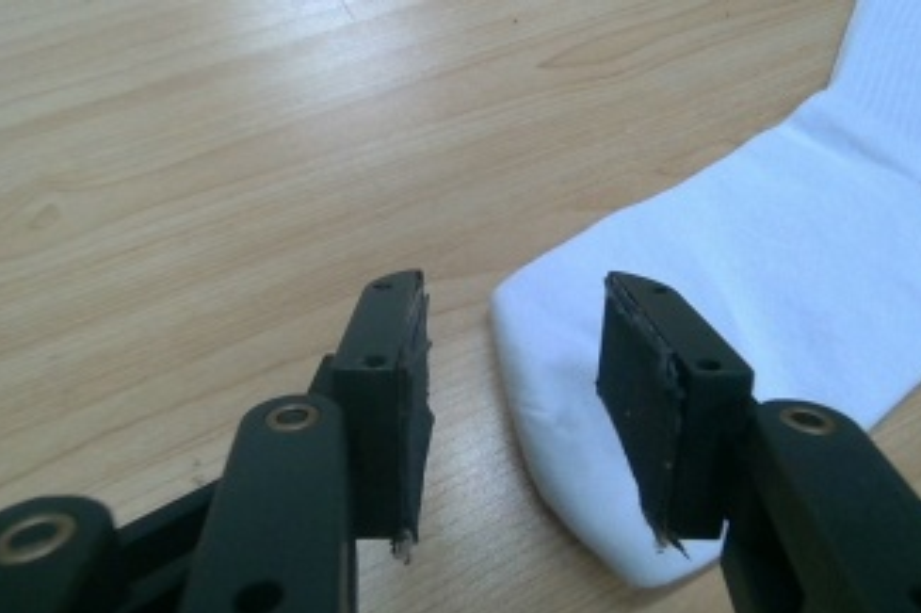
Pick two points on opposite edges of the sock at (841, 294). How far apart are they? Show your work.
Real size ≈ 8.2 cm
Edges: (732, 152), (911, 385)
Size in the image = √((911 − 732)² + (385 − 152)²) = 294 px
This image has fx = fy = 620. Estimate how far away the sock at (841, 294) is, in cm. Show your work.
Depth = focal length × real size ÷ size in the image = 620 × 8.2 ÷ 294 = 17.3 cm
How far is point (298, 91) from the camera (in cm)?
19.3
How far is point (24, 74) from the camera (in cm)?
19.2
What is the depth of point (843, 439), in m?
0.071
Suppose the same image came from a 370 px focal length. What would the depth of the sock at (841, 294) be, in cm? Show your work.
Depth = focal length × real size ÷ size in the image = 370 × 8.2 ÷ 294 = 10.3 cm
